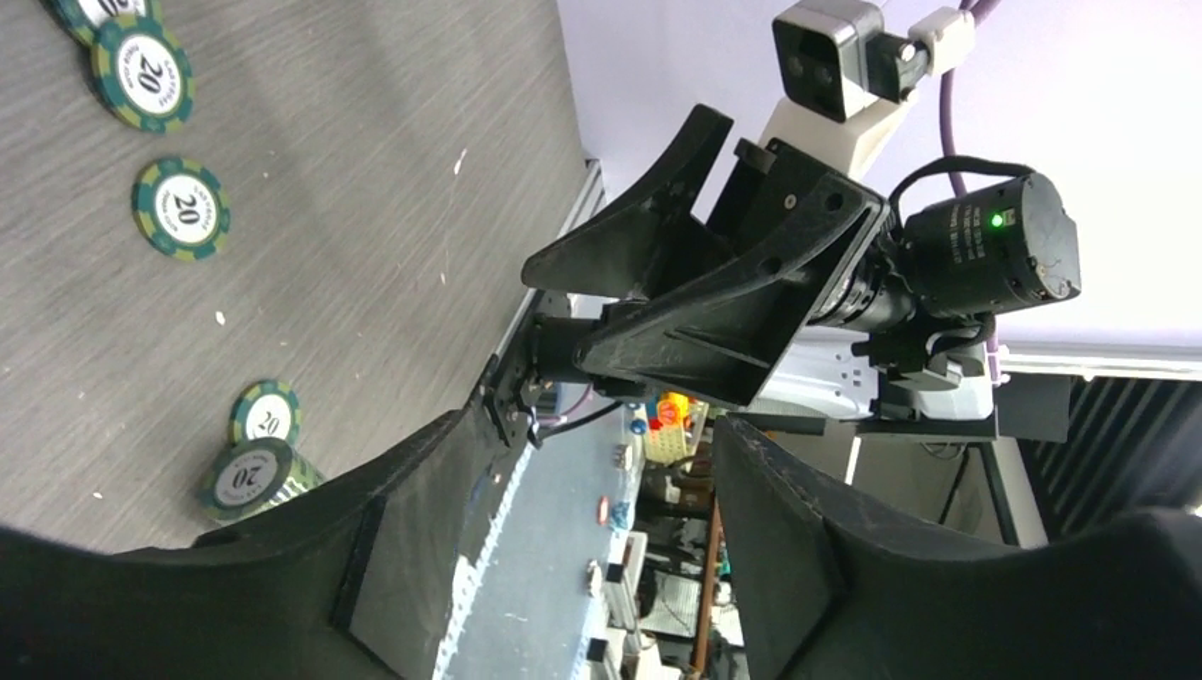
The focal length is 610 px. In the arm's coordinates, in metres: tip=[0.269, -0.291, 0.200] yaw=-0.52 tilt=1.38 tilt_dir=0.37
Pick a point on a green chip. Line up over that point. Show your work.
Green chip: pixel (182, 201)
Where the gripper would land: (55, 395)
Offset right in the picture ≈ 0.040 m
Offset up in the picture ≈ 0.073 m
Picture right, in the arm's axes = (cos(yaw), sin(yaw)) = (cos(-0.52), sin(-0.52)) = (0.868, -0.497)
Picture up, in the arm's axes = (-sin(yaw), cos(yaw)) = (0.497, 0.868)
Move = offset right * picture right + offset up * picture up = 0.040 * (0.868, -0.497) + 0.073 * (0.497, 0.868) = (0.071, 0.043) m
New position = tip + move = (0.269, -0.291) + (0.071, 0.043) = (0.340, -0.248) m
Length of the move = sqrt(0.071^2 + 0.043^2) = 0.083 m
Already lined up (within 0.02 m)? 0.083 >= 0.02, so no
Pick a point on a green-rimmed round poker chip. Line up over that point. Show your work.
Green-rimmed round poker chip: pixel (261, 473)
Where the gripper would land: (55, 395)
Offset right in the picture ≈ 0.061 m
Offset up in the picture ≈ -0.038 m
Picture right, in the arm's axes = (cos(yaw), sin(yaw)) = (cos(-0.52), sin(-0.52)) = (0.868, -0.497)
Picture up, in the arm's axes = (-sin(yaw), cos(yaw)) = (0.497, 0.868)
Move = offset right * picture right + offset up * picture up = 0.061 * (0.868, -0.497) + (-0.038) * (0.497, 0.868) = (0.034, -0.063) m
New position = tip + move = (0.269, -0.291) + (0.034, -0.063) = (0.303, -0.354) m
Length of the move = sqrt(0.034^2 + (-0.063)^2) = 0.072 m
Already lined up (within 0.02 m)? 0.072 >= 0.02, so no
